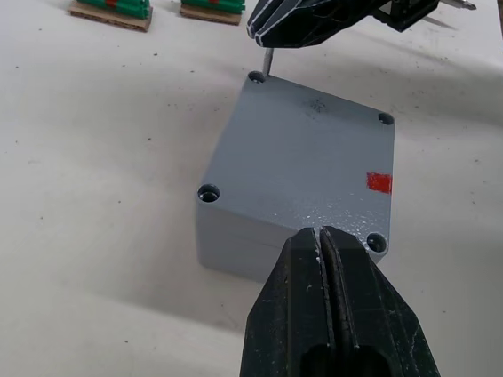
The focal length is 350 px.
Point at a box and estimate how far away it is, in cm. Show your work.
Location: (232, 246)
Opposite edges: (204, 174), (391, 186)
Size in the image = sqrt((391 - 204)^2 + (186 - 174)^2) = 187 px
Actual size: about 7.3 cm
Depth = focal length * actual size / size in the image = 350 * 7.3 / 187 = 13.7 cm
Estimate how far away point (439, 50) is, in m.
0.306
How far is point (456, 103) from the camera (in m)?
0.272
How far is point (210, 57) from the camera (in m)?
0.232
